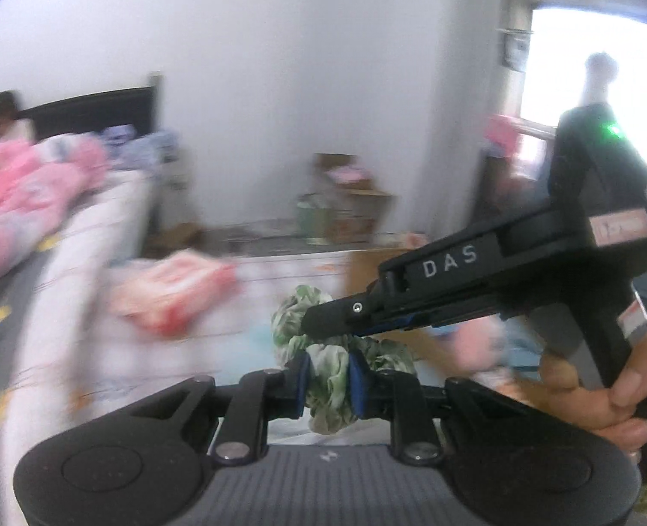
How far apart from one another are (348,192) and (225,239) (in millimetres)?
744

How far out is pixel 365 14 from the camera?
5.051ft

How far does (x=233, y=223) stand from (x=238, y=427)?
2004 mm

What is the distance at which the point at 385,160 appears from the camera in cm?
180.6

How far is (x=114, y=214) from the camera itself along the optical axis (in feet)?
2.266

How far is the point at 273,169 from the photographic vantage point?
1902 millimetres

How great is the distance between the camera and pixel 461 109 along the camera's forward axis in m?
1.475

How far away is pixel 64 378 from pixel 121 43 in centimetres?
189.1

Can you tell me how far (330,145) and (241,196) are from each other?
650mm

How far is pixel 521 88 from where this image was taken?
6.856 ft

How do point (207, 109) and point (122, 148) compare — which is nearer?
point (122, 148)

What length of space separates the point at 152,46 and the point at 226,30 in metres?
0.434

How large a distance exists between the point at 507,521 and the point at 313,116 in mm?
2033

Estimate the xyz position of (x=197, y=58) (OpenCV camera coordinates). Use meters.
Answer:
(-0.708, -1.165, 1.434)

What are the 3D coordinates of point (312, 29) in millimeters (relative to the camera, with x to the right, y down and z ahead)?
(-72, -1403, 1542)

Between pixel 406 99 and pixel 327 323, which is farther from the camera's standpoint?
pixel 406 99

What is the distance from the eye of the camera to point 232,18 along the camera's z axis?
1.374m

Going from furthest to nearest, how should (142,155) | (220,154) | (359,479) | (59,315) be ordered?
(220,154)
(142,155)
(59,315)
(359,479)

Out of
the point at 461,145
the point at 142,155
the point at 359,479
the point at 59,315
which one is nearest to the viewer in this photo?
the point at 359,479

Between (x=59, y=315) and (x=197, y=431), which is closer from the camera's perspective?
(x=197, y=431)

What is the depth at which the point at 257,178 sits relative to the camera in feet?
6.219

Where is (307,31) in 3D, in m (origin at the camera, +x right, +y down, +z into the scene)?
(-0.097, -1.390, 1.541)

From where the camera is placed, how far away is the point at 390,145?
1.748 metres
